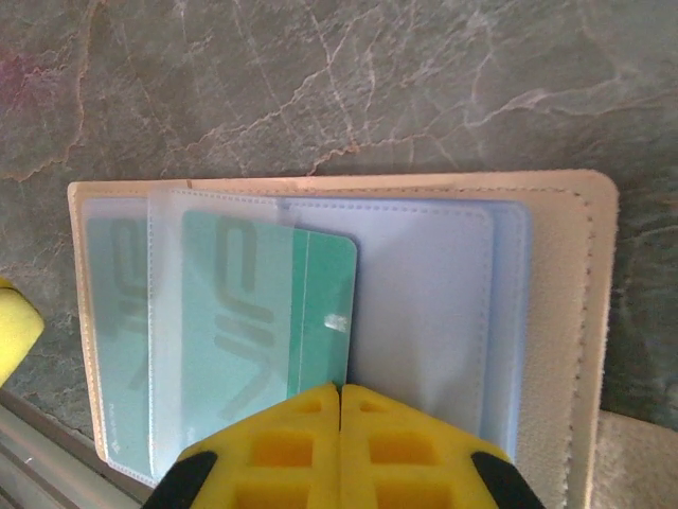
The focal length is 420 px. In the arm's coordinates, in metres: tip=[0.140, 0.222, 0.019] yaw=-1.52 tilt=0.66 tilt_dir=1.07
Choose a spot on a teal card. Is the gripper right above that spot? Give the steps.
Teal card: pixel (265, 308)
Where the gripper would land: (360, 395)
Gap right in the picture: about -0.021 m
Gap up in the picture: about 0.021 m
Picture right, in the arm's axes = (cos(yaw), sin(yaw)) = (cos(-1.52), sin(-1.52)) = (0.051, -0.999)
Picture up, in the arm's axes = (-sin(yaw), cos(yaw)) = (0.999, 0.051)
Move = gap right * picture right + gap up * picture up = -0.021 * (0.051, -0.999) + 0.021 * (0.999, 0.051) = (0.020, 0.022) m
Goal = tip + move = (0.140, 0.222) + (0.020, 0.022) = (0.160, 0.244) m
Length of the move = sqrt(0.020^2 + 0.022^2) = 0.030 m
Lined up (within 0.02 m)? 0.030 >= 0.02, so no
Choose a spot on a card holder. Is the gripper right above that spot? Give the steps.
Card holder: pixel (557, 318)
Where the gripper would land: (360, 395)
Gap right in the picture: about 0.041 m
Gap up in the picture: about 0.026 m
Picture right, in the arm's axes = (cos(yaw), sin(yaw)) = (cos(-1.52), sin(-1.52)) = (0.051, -0.999)
Picture up, in the arm's axes = (-sin(yaw), cos(yaw)) = (0.999, 0.051)
Move = gap right * picture right + gap up * picture up = 0.041 * (0.051, -0.999) + 0.026 * (0.999, 0.051) = (0.028, -0.040) m
Goal = tip + move = (0.140, 0.222) + (0.028, -0.040) = (0.168, 0.182) m
Length of the move = sqrt(0.028^2 + (-0.040)^2) = 0.049 m
Lined up (within 0.02 m)? 0.049 >= 0.02, so no
